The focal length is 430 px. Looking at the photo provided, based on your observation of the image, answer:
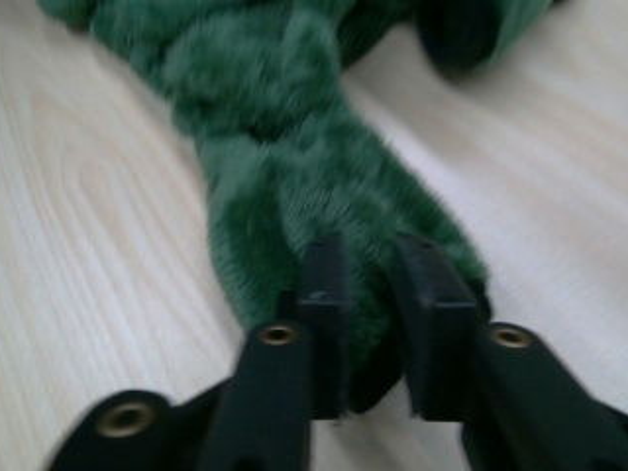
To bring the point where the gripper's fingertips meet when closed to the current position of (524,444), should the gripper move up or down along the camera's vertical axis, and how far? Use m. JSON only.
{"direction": "down", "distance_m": 0.018}

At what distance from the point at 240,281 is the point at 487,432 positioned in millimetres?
60

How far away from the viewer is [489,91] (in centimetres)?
15.6

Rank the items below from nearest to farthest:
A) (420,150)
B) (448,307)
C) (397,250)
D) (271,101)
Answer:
(448,307), (397,250), (271,101), (420,150)

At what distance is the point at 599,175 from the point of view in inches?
5.36

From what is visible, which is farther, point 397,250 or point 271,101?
point 271,101

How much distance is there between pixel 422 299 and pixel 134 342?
3.91 inches

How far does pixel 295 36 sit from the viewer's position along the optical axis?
133 millimetres

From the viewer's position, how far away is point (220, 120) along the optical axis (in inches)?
5.39

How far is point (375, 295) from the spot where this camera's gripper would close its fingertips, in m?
0.02

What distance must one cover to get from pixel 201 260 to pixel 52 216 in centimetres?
6.4

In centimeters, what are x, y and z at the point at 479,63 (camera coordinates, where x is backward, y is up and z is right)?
(-15.9, 6.5, 6.3)

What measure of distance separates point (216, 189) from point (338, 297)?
0.193 feet

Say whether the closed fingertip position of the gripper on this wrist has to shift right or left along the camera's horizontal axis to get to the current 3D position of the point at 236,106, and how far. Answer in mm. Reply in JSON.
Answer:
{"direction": "left", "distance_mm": 36}

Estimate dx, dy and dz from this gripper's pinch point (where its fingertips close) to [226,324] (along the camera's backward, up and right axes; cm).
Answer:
(-2.0, -2.1, -3.9)

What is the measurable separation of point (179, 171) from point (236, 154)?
0.04m

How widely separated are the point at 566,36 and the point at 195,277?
0.17 meters

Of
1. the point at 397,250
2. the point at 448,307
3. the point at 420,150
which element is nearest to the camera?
the point at 448,307

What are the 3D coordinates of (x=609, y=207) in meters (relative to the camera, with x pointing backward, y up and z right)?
(-0.131, 0.009, 0.093)

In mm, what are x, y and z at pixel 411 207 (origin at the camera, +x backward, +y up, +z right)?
(-109, 7, 25)

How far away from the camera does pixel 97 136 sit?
0.17 m

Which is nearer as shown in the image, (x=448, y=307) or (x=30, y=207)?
(x=448, y=307)

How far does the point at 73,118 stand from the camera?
0.591ft

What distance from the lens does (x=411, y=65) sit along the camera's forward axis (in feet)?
0.55

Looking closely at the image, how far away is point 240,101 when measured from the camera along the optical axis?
5.21 inches

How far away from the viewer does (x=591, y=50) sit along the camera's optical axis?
0.16 metres

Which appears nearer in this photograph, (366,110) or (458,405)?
(458,405)
